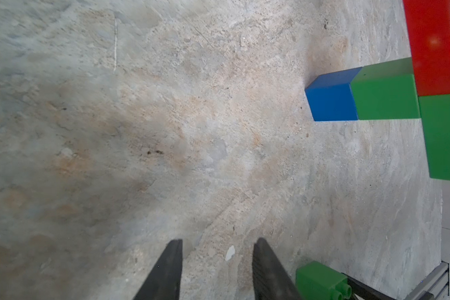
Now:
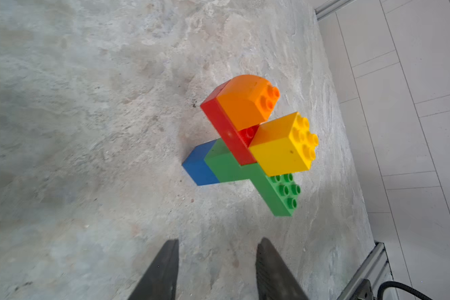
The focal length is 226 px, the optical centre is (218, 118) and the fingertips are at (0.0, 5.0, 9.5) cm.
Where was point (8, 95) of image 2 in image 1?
out of view
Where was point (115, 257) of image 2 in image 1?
[235, 162]
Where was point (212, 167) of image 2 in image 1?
[356, 96]
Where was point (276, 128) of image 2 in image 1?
out of view
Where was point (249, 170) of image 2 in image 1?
[432, 104]
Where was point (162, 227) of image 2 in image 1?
[278, 151]
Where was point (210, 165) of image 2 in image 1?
[354, 94]
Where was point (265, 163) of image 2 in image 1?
out of view
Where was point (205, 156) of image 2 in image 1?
[351, 81]
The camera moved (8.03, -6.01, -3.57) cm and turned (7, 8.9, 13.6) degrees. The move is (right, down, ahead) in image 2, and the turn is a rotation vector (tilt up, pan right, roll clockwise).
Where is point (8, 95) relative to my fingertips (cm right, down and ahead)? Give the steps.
Same point in image 1: out of view, so can't triangulate
Estimated depth ≈ 16.2 cm
Right of the camera = (x − centre x) × depth / focal length = (8 − 218) × 16.2 / 226 = -15.1 cm
Down from the camera = (y − centre y) × depth / focal length = (95 − 118) × 16.2 / 226 = -1.6 cm
From the fingertips = (right, down, depth) − fingertips = (-15.1, -1.6, 16.2) − (0.0, 5.0, 9.5) = (-15.1, -6.6, 6.7) cm
Between the fingers? no
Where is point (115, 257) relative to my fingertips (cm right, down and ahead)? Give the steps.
Same point in image 1: (235, 162)
Lens distortion: small
With the camera's turn undone = (235, 162) rotated by (-7, -8.9, -13.6) degrees = (214, 190)
Parallax in x = 214 − 115 = 99 px
Pixels from centre = 214 − 218 = -4 px
Depth = (focal length × move right − pixels from centre × move ahead) / parallax = (226 × 8.03 − (-4) × (-3.57)) / 99 = (1814.78 − 14.28) / 99 = 1800.5 / 99 = 18.2 cm
Right of the camera ≈ -8.3 cm
Down from the camera ≈ 10.4 cm
From the fingertips = (right, down, depth) − fingertips = (-8.3, 10.4, 18.2) − (0.0, 5.0, 9.5) = (-8.3, 5.4, 8.7) cm
Between the fingers? no
